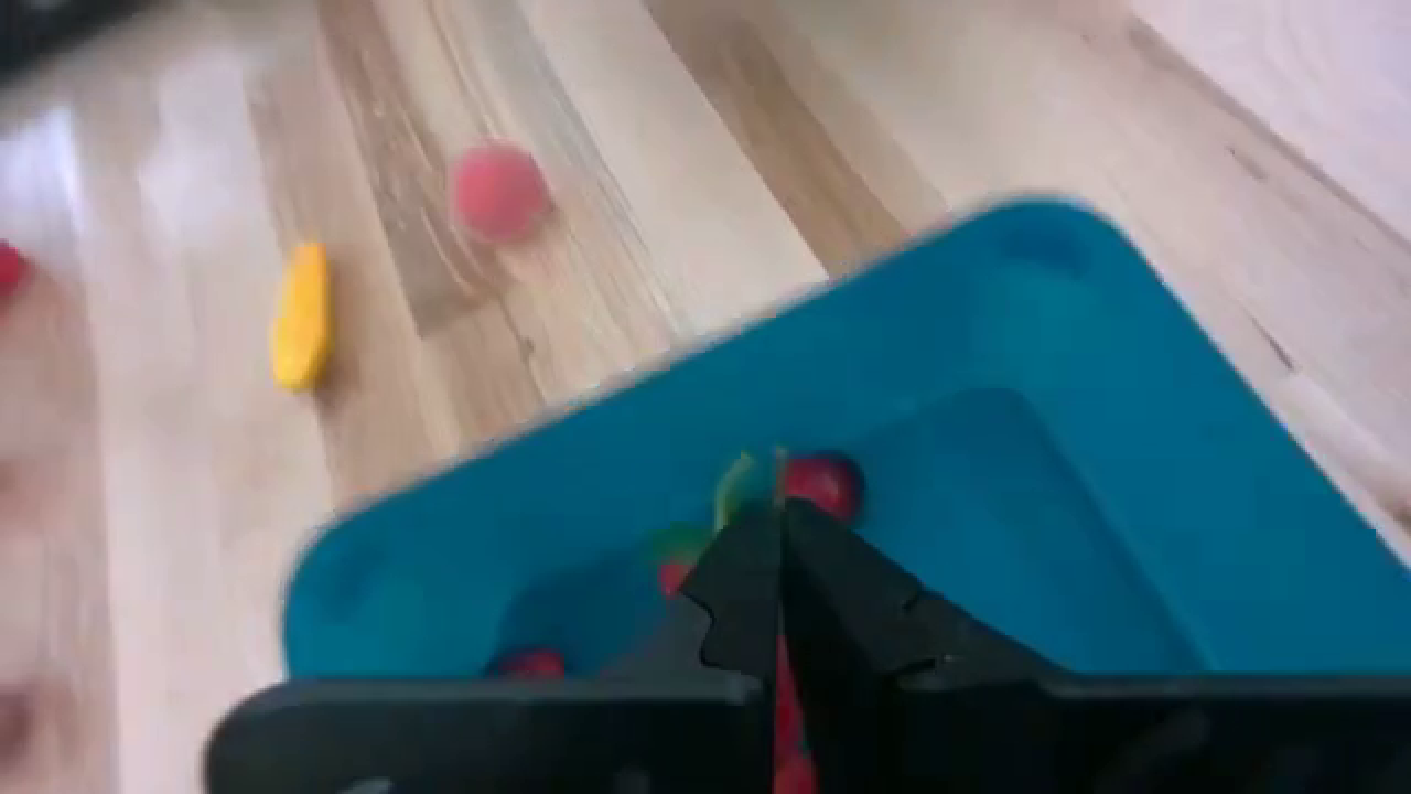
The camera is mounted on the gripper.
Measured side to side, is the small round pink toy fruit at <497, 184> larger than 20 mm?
yes

